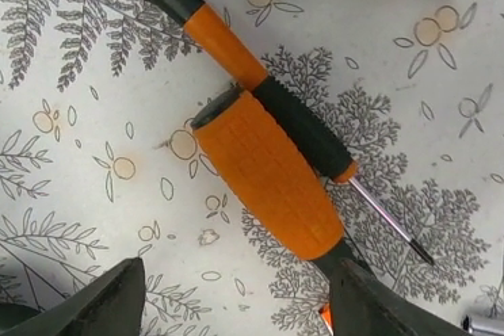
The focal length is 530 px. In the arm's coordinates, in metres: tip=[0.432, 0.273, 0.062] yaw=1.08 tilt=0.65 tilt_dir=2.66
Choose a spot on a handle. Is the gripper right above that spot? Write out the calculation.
Handle: pixel (255, 157)
Spot straight below the gripper: (237, 217)
Offset right in the picture ≈ 0.006 m
Offset up in the picture ≈ 0.027 m
Picture right, in the arm's axes = (cos(yaw), sin(yaw)) = (cos(1.08), sin(1.08)) = (0.471, 0.882)
Picture up, in the arm's axes = (-sin(yaw), cos(yaw)) = (-0.882, 0.471)
Move = offset right · picture right + offset up · picture up = 0.006 · (0.471, 0.882) + 0.027 · (-0.882, 0.471) = (-0.021, 0.018) m
Goal = tip + move = (0.432, 0.273) + (-0.021, 0.018) = (0.411, 0.291) m
Distance to move = √((-0.021)² + 0.018²) = 0.028 m
Lined up (within 0.02 m)? 0.028 ≥ 0.02, so no
